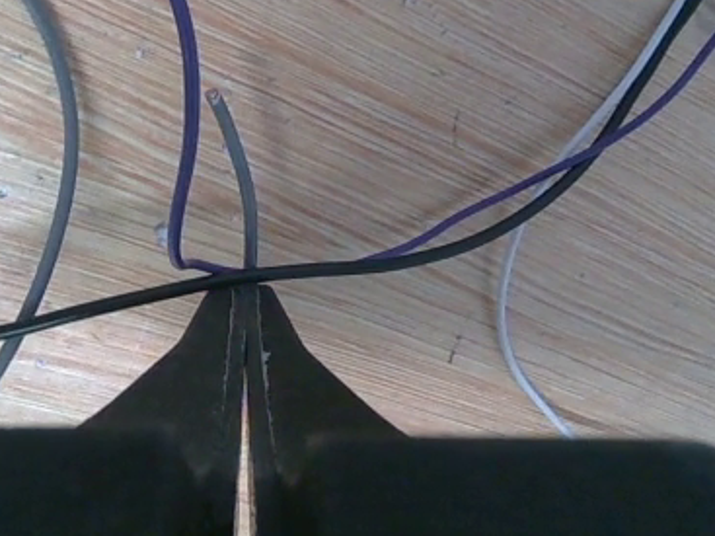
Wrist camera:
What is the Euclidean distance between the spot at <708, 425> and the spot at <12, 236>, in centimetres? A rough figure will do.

18 centimetres

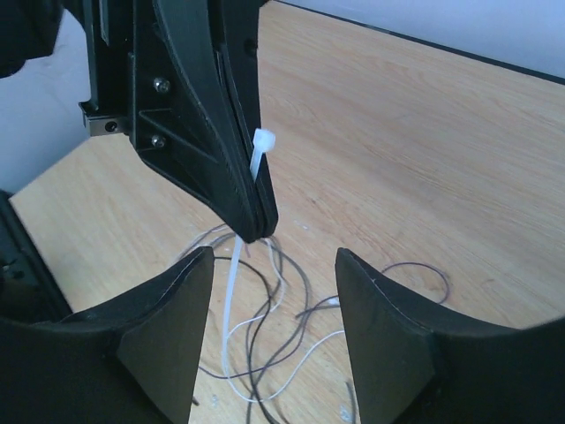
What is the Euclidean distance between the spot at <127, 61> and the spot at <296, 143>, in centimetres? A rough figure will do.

40 centimetres

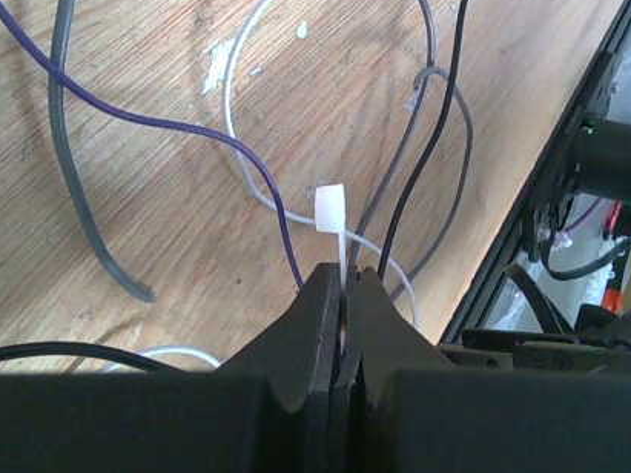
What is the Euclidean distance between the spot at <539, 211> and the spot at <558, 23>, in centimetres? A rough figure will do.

13 centimetres

